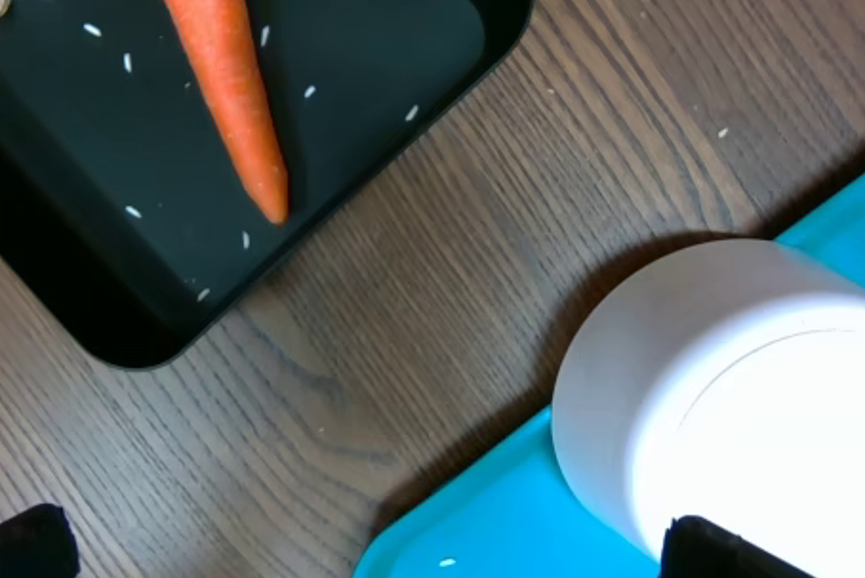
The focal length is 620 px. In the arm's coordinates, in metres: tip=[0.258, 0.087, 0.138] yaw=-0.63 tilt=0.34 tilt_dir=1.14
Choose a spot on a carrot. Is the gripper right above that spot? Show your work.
Carrot: at (229, 81)
Where the gripper would land: (394, 364)
Gap right in the image ≈ -0.057 m
Gap up in the image ≈ 0.100 m
Image right, in the arm's axes = (cos(yaw), sin(yaw)) = (cos(-0.63), sin(-0.63)) = (0.808, -0.589)
Image up, in the arm's axes = (-sin(yaw), cos(yaw)) = (0.589, 0.808)
Move = gap right × image right + gap up × image up = -0.057 × (0.808, -0.589) + 0.100 × (0.589, 0.808) = (0.013, 0.114) m
Goal = tip + move = (0.258, 0.087) + (0.013, 0.114) = (0.271, 0.201) m
Distance to move = √(0.013² + 0.114²) = 0.115 m
Lined up (within 0.02 m)? 0.115 ≥ 0.02, so no
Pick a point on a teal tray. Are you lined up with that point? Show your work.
Teal tray: at (502, 577)
Where the gripper would land: (394, 364)
Gap right in the image ≈ 0.045 m
Gap up in the image ≈ -0.084 m
Image right, in the arm's axes = (cos(yaw), sin(yaw)) = (cos(-0.63), sin(-0.63)) = (0.808, -0.589)
Image up, in the arm's axes = (-sin(yaw), cos(yaw)) = (0.589, 0.808)
Move = gap right × image right + gap up × image up = 0.045 × (0.808, -0.589) + (-0.084) × (0.589, 0.808) = (-0.013, -0.094) m
Goal = tip + move = (0.258, 0.087) + (-0.013, -0.094) = (0.245, -0.007) m
Distance to move = √((-0.013)² + (-0.094)²) = 0.095 m
Lined up (within 0.02 m)? 0.095 ≥ 0.02, so no
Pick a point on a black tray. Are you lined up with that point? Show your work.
Black tray: at (86, 138)
Where the gripper would land: (394, 364)
Gap right in the image ≈ -0.118 m
Gap up in the image ≈ 0.084 m
Image right, in the arm's axes = (cos(yaw), sin(yaw)) = (cos(-0.63), sin(-0.63)) = (0.808, -0.589)
Image up, in the arm's axes = (-sin(yaw), cos(yaw)) = (0.589, 0.808)
Move = gap right × image right + gap up × image up = -0.118 × (0.808, -0.589) + 0.084 × (0.589, 0.808) = (-0.046, 0.137) m
Goal = tip + move = (0.258, 0.087) + (-0.046, 0.137) = (0.212, 0.224) m
Distance to move = √((-0.046)² + 0.137²) = 0.145 m
Lined up (within 0.02 m)? 0.145 ≥ 0.02, so no
